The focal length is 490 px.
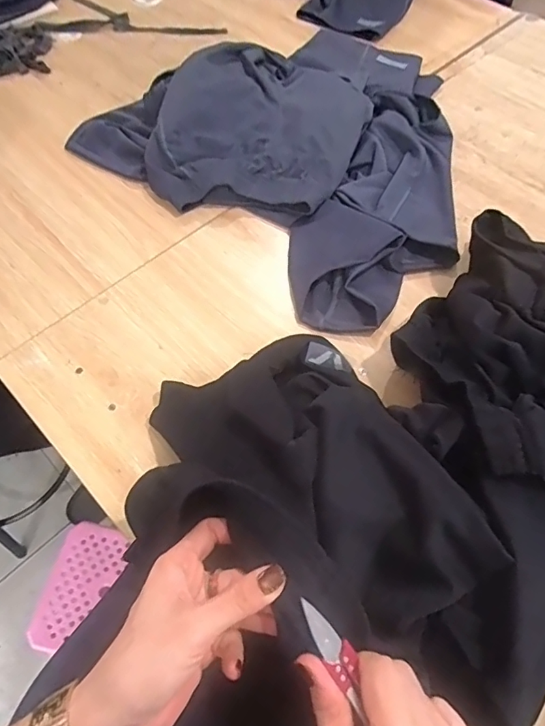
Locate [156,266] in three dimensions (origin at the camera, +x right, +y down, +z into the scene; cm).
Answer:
(-15.5, -12.9, 65.1)

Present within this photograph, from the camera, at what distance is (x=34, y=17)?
0.94m

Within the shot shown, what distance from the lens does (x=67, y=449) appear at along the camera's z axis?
1.711ft

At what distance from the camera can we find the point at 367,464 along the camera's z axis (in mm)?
439

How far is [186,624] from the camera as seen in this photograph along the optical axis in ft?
0.86

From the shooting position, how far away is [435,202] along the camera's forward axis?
68.2cm

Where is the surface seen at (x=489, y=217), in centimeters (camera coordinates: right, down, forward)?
(26.0, -17.5, 58.7)

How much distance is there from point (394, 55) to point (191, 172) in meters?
0.48

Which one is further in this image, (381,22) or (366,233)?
(381,22)

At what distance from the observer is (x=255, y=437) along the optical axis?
453 millimetres

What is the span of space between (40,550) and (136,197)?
91.7 centimetres

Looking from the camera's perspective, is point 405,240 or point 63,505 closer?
point 405,240

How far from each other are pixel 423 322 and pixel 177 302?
0.974ft

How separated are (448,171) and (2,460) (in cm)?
122.6

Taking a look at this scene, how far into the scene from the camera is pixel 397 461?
0.43m

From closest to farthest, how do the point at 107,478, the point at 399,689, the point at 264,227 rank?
1. the point at 399,689
2. the point at 107,478
3. the point at 264,227

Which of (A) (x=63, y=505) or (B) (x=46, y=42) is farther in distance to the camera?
(A) (x=63, y=505)

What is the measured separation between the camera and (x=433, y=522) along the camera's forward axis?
38.4 cm

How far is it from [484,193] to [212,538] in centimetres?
63.4

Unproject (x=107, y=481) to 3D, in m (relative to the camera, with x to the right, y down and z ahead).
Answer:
(-0.169, 0.122, 0.503)

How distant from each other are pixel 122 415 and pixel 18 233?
1.085 feet

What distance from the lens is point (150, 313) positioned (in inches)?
23.91

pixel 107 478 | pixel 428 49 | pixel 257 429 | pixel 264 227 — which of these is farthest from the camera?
pixel 428 49
